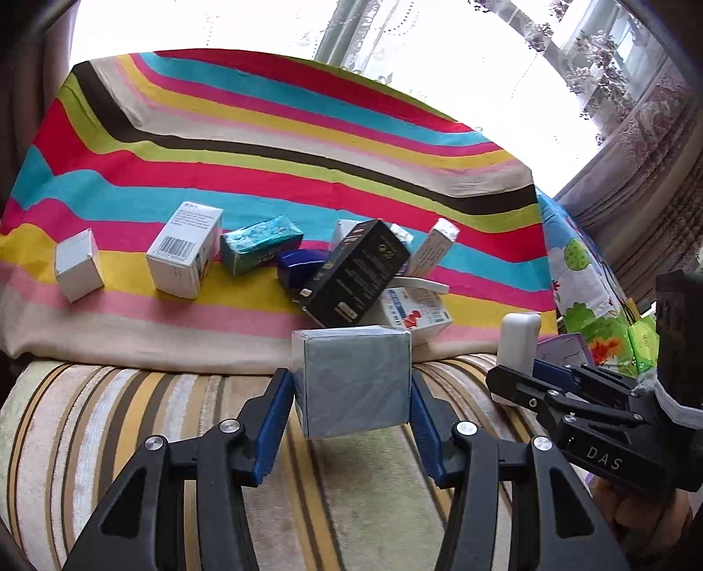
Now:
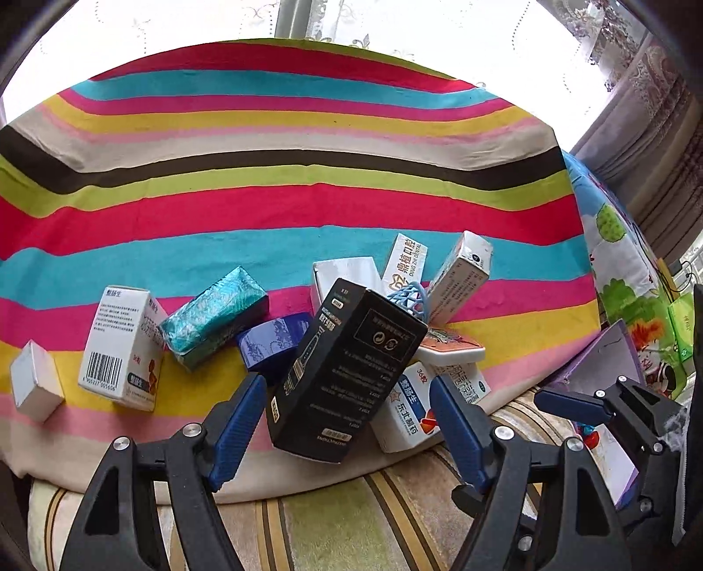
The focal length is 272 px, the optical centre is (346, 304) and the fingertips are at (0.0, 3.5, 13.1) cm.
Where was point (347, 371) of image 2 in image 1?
[361, 263]
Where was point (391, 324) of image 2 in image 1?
[390, 243]
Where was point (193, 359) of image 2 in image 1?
[243, 265]
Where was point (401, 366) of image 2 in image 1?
[393, 272]
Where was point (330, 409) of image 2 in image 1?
[347, 287]
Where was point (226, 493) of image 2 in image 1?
[247, 367]
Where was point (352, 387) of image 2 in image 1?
[363, 275]
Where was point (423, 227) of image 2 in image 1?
[413, 227]
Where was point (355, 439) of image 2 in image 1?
[358, 319]
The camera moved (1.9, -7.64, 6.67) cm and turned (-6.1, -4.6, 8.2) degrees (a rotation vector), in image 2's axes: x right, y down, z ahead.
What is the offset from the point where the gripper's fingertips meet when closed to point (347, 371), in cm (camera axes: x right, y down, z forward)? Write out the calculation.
In image 1: (361, 263)
Lens distortion: small
Without the rotation = (361, 263) rotated by (6.1, 4.6, -8.2) degrees = (375, 229)
Parallax in y = 229 − 371 = -142 px
Pixels from centre = 229 − 304 = -75 px
Depth = (focal length × move down − pixels from centre × move ahead) ÷ parallax = (272 × (-7.64) − (-75) × 6.67) ÷ (-142) = (-2078.08 − (-500.25)) ÷ (-142) = -1577.83 ÷ (-142) = 11.1 cm
Right of the camera = (x − centre x) × depth ÷ focal length = (347 − 346) × 11.1 ÷ 272 = 0.0 cm
Down from the camera = (y − centre y) × depth ÷ focal length = (371 − 304) × 11.1 ÷ 272 = 2.7 cm
From the fingertips = (right, down, depth) − fingertips = (0.0, 2.7, 11.1) − (0.0, 3.5, 13.1) = (0.0, -0.8, -2.0) cm
Between the fingers? maybe
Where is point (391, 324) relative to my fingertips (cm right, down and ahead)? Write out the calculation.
In image 1: (390, 243)
Lens distortion: small
Without the rotation = (390, 243) rotated by (6.1, 4.6, -8.2) degrees = (403, 203)
Parallax in y = 203 − 324 = -121 px
Pixels from centre = 203 − 304 = -101 px
Depth = (focal length × move down − pixels from centre × move ahead) ÷ parallax = (272 × (-7.64) − (-101) × 6.67) ÷ (-121) = (-2078.08 − (-673.67)) ÷ (-121) = -1404.41 ÷ (-121) = 11.6 cm
Right of the camera = (x − centre x) × depth ÷ focal length = (391 − 346) × 11.6 ÷ 272 = 1.9 cm
Down from the camera = (y − centre y) × depth ÷ focal length = (324 − 304) × 11.6 ÷ 272 = 0.9 cm
From the fingertips = (right, down, depth) − fingertips = (1.9, 0.9, 11.6) − (0.0, 3.5, 13.1) = (1.9, -2.6, -1.5) cm
Between the fingers? no
